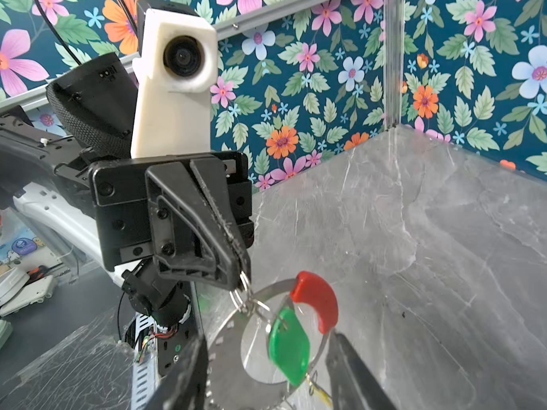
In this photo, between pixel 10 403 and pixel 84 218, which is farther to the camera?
pixel 10 403

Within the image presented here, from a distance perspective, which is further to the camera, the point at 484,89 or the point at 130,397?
the point at 484,89

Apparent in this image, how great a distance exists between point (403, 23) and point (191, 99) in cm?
80.1

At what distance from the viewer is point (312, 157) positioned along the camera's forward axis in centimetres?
86.7

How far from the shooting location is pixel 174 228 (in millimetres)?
153

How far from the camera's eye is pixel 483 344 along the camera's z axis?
0.375 m

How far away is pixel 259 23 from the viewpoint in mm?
602

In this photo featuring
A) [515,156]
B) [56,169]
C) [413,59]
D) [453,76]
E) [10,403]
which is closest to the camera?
[56,169]

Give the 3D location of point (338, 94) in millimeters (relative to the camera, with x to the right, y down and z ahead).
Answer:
(195, -311, 795)

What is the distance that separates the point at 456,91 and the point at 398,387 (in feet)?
2.108

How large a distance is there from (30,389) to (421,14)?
44.19 inches

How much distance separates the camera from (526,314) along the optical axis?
1.273 feet

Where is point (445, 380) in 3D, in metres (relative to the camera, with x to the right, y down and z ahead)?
(0.219, 0.210, 0.357)

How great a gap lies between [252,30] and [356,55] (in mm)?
313

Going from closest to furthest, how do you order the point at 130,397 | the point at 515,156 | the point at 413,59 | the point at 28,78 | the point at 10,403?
the point at 130,397 → the point at 10,403 → the point at 28,78 → the point at 515,156 → the point at 413,59

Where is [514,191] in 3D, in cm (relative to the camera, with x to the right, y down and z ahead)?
(48.2, -2.7, 54.8)

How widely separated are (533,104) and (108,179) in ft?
2.422

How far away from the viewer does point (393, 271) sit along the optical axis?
484mm

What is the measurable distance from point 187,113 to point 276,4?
1.916 feet

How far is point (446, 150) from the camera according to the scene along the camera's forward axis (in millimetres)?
694

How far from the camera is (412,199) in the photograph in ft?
1.961

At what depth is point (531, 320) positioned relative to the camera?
38.1 centimetres
